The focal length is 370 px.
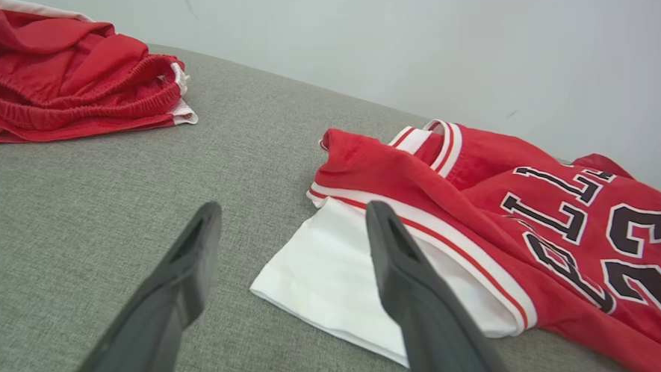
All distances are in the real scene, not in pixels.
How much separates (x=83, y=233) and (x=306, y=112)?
0.226 meters

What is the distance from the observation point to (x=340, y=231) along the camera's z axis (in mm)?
222

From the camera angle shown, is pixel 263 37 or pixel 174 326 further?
pixel 263 37

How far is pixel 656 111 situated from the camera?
2.022 feet

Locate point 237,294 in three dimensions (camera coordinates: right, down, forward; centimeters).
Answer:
(-4.7, 5.5, 18.3)

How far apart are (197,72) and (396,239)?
350mm

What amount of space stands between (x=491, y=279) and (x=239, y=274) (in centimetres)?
13.4

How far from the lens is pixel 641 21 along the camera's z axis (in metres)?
0.550

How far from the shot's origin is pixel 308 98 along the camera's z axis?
39.0 centimetres

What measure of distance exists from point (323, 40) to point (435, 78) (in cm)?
18.8

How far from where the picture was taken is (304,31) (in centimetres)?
57.2

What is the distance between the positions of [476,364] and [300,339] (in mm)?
127

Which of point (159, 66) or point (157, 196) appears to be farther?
point (159, 66)

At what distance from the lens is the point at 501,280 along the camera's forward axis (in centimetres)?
20.8

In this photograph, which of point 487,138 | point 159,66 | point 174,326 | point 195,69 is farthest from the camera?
point 195,69

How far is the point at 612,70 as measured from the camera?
58.7 cm

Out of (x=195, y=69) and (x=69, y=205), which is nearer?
(x=69, y=205)

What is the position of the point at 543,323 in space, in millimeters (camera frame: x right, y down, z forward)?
(114, 74, 209)

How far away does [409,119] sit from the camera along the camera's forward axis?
0.431 m

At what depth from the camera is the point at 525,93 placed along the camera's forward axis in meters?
0.611

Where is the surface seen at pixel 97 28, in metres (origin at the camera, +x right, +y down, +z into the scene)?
(-0.199, -0.135, 0.286)

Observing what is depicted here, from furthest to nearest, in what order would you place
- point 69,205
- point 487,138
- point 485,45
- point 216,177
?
point 485,45
point 487,138
point 216,177
point 69,205

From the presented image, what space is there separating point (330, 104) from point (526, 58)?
0.369 meters
